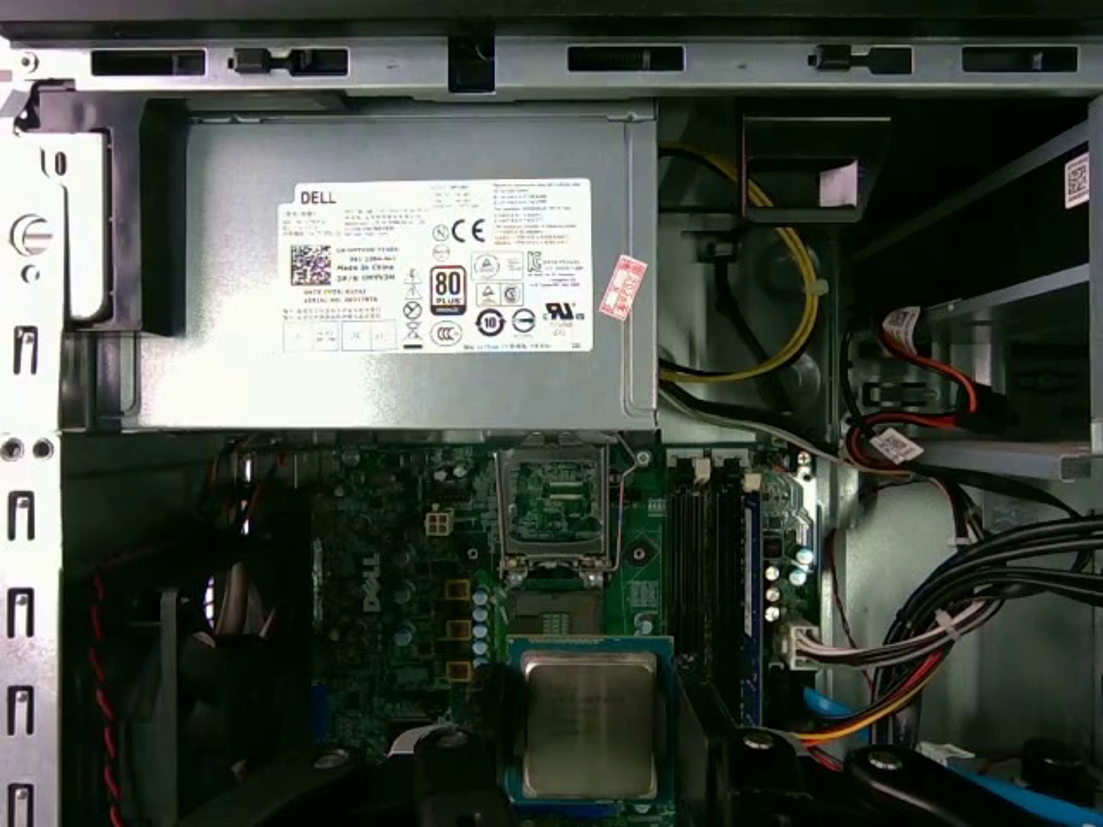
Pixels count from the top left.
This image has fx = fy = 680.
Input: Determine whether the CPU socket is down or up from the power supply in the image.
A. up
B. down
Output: B. down
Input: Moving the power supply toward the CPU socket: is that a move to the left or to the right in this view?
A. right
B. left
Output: A. right
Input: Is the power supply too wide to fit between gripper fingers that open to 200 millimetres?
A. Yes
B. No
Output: B. No
